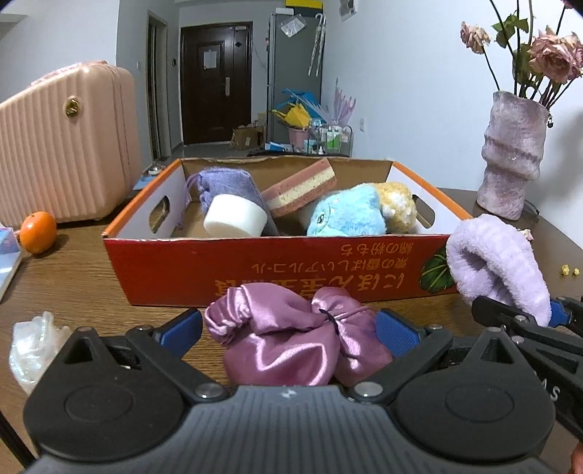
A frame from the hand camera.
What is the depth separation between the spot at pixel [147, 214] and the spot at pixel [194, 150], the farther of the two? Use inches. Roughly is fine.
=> 145
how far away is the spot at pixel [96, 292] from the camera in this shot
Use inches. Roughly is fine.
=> 9
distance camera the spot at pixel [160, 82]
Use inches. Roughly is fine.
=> 116
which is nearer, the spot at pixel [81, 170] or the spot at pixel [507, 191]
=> spot at pixel [81, 170]
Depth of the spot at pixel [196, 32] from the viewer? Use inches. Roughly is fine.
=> 126
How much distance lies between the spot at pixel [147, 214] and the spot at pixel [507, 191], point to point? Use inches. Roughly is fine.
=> 23
